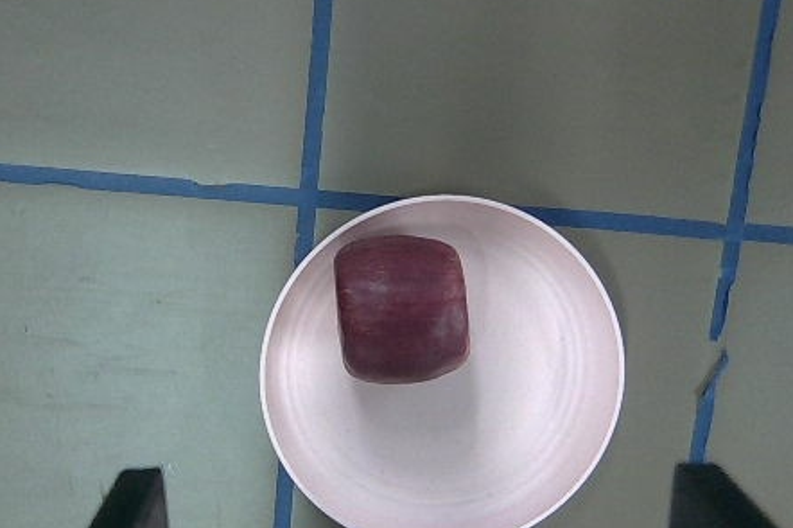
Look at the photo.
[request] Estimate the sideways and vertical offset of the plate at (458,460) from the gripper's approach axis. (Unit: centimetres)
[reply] Right: 4.0 cm; down: 12.4 cm.
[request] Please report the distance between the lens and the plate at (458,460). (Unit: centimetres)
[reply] 47.6 cm.
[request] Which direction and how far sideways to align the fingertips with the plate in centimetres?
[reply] Right: 4.0 cm.
